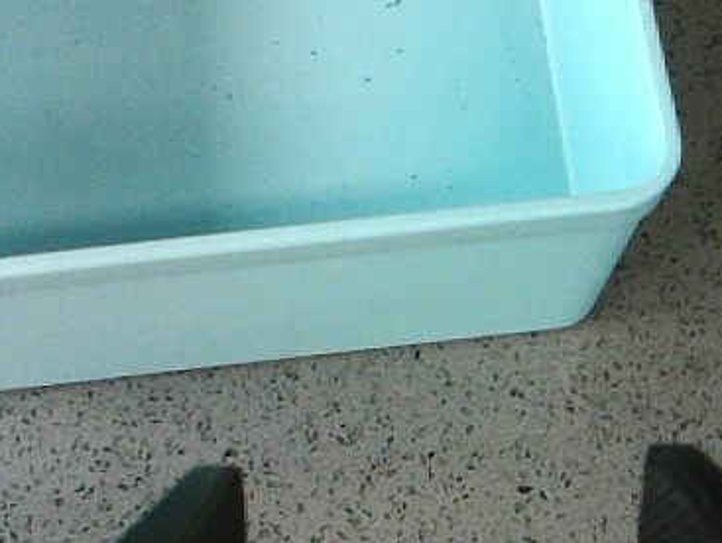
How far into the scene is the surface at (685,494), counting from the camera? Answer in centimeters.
9.8 cm
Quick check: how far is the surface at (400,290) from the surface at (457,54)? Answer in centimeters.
12.4 cm
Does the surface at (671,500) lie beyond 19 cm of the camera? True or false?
false
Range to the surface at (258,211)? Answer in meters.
0.314 m
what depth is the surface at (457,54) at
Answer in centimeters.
32.4 cm
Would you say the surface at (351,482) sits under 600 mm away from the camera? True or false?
true
